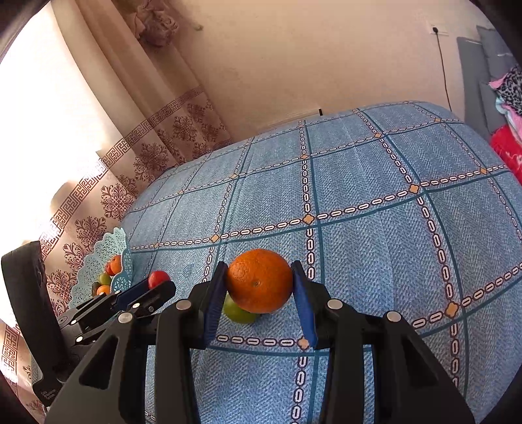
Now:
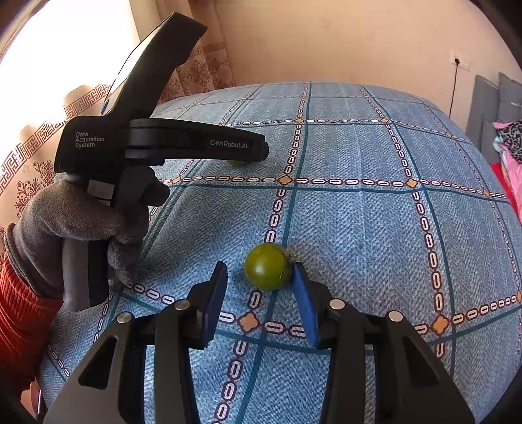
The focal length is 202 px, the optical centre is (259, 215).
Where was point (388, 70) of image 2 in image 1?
[374, 65]
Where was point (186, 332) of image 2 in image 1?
on the gripper
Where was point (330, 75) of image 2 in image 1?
[317, 89]
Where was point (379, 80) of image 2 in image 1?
[369, 79]
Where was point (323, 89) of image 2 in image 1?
[323, 135]
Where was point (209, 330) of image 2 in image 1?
on the gripper
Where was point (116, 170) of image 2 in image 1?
out of view
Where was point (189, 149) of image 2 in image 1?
moved
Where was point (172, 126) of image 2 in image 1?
moved
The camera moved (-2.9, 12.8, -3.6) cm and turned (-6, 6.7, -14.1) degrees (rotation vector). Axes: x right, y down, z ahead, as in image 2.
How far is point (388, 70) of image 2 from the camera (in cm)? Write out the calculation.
Match in image 1: (374, 65)
Lens distortion: too large to triangulate
Depth ≈ 77.5 cm
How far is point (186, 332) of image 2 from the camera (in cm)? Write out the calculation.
Match in image 1: it moves with the camera, so can't triangulate
Depth ≈ 6.3 cm
